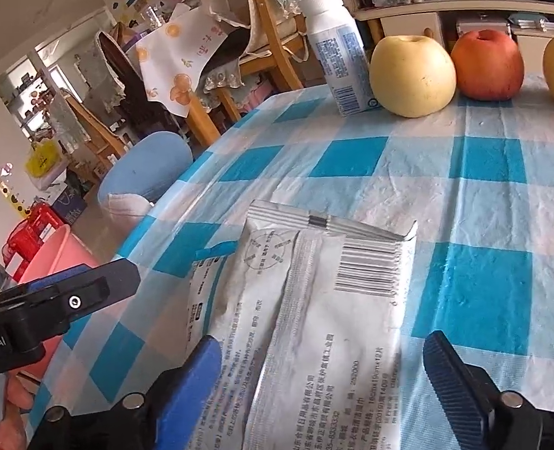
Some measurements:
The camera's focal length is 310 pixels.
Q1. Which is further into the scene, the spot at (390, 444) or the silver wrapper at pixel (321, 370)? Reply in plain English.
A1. Of the spot at (390, 444) and the silver wrapper at pixel (321, 370), the one farther from the camera is the silver wrapper at pixel (321, 370).

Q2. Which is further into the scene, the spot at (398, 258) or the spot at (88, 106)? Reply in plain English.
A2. Of the spot at (398, 258) and the spot at (88, 106), the one farther from the camera is the spot at (88, 106).

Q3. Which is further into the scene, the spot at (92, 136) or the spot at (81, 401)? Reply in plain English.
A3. Of the spot at (92, 136) and the spot at (81, 401), the one farther from the camera is the spot at (92, 136).

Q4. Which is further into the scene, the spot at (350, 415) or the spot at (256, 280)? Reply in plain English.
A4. Of the spot at (350, 415) and the spot at (256, 280), the one farther from the camera is the spot at (256, 280).

